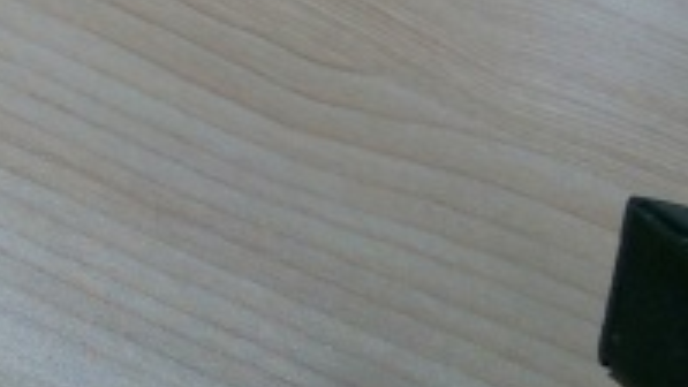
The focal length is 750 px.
The surface at (x=337, y=288) — depth? Tell me briefly.
About 5.8 in from the camera.

The surface at (x=323, y=98) — depth? Tell me briefly.
About 6.6 in from the camera.

The surface at (x=36, y=264) — depth? Tell me briefly.
About 5.1 in from the camera.

The surface at (x=257, y=126) — depth? Tell me briefly.
About 6.3 in from the camera.

The surface at (x=188, y=119) — depth? Tell me briefly.
About 6.1 in from the camera.

The surface at (x=364, y=219) — depth? Tell me briefly.
About 6.1 in from the camera.

